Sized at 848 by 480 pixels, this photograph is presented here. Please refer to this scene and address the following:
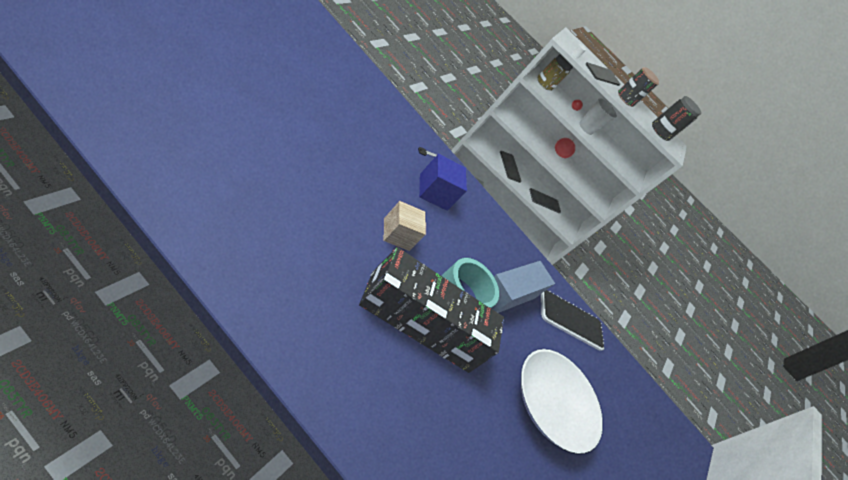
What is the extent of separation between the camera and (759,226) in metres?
3.670

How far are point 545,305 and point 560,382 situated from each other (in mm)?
156

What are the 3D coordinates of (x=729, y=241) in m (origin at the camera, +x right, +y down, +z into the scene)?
(1.882, 0.009, 3.644)

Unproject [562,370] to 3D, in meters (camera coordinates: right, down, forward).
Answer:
(0.235, 0.222, 1.004)

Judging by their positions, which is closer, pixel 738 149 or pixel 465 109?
pixel 465 109

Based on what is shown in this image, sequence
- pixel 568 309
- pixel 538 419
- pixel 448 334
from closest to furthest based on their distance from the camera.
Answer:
1. pixel 448 334
2. pixel 538 419
3. pixel 568 309

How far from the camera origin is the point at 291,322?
77.7 centimetres

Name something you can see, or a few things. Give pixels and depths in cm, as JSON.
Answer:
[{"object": "block", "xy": [404, 226], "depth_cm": 93.8}, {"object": "box", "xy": [433, 311], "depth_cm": 83.1}]

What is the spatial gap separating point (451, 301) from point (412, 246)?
0.497 feet

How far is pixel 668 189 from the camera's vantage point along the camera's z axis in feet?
11.663

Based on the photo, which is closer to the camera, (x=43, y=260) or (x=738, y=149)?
(x=43, y=260)

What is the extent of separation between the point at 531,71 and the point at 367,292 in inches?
56.73

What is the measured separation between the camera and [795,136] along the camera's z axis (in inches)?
131.95

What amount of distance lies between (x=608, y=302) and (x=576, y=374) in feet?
5.025

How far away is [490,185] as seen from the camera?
7.917 ft

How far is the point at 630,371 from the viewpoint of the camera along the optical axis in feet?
3.779

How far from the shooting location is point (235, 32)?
1050 mm

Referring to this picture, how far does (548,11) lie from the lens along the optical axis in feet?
11.785
